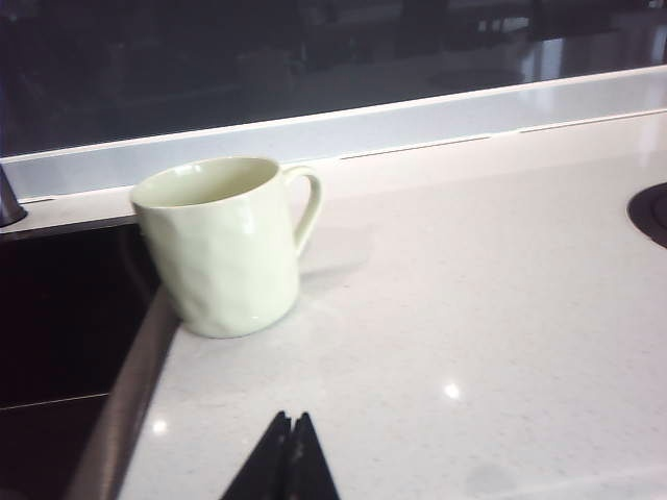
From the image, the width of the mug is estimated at 11.5cm.
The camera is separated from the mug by 26.1cm.
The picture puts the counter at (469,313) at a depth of 28.8cm.
